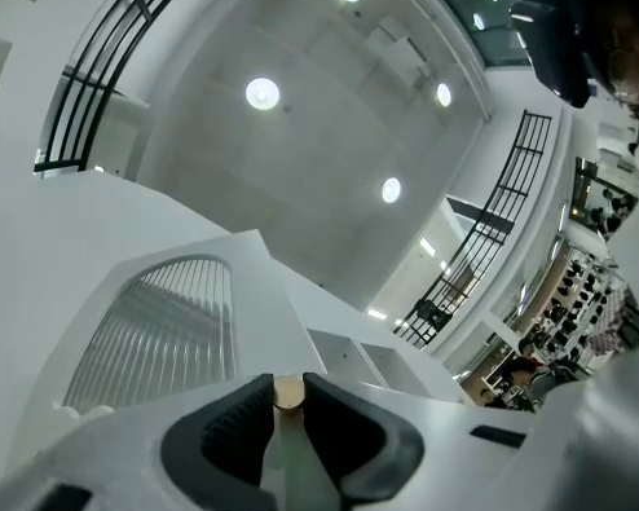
How much further away from here is the spot at (320, 239) than the spot at (443, 334), in meters? 1.60 m.
How much further away from here is the spot at (404, 272) than the spot at (330, 136), in meters? 1.94 m.
Let me check the distance from the spot at (373, 140) to the spot at (282, 153). Measure in meters. 2.23 m.
I wonder if the spot at (282, 153) is further away from the camera than the spot at (440, 145). Nope.
How far from the camera would you say the spot at (373, 140) is, in meters? 4.53 m.
Roughly how far is the spot at (404, 272) from the spot at (330, 136) in the actual scene, in meters? 4.47 m.
